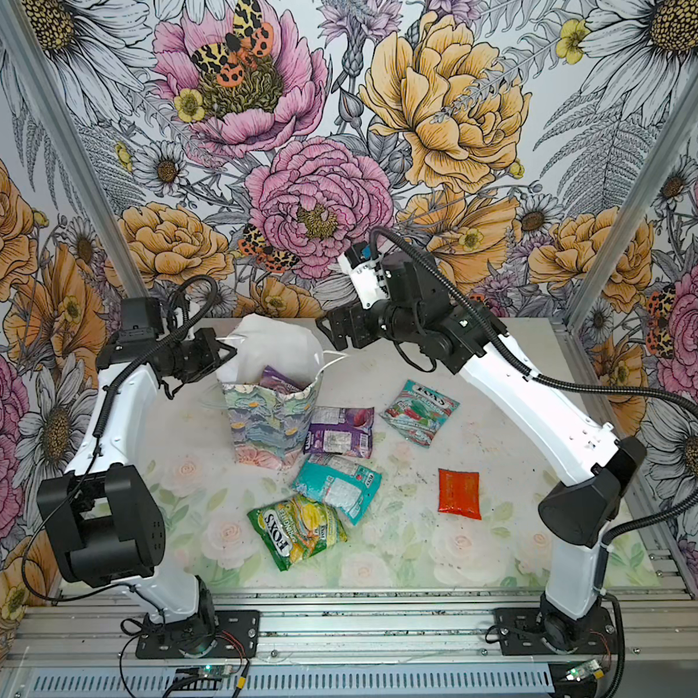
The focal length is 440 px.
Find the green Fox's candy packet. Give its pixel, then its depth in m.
(301, 523), 0.845 m
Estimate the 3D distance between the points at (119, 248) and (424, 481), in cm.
89.0
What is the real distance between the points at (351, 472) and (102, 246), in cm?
77.4
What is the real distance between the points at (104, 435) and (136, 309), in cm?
24.0
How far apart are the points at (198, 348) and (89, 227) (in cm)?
47.9
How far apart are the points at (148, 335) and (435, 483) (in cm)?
63.3
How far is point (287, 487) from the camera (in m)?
0.929
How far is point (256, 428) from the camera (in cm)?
87.0
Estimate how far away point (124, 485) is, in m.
0.444
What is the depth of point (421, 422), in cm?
99.5
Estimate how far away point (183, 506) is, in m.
0.905
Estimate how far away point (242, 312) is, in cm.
126.3
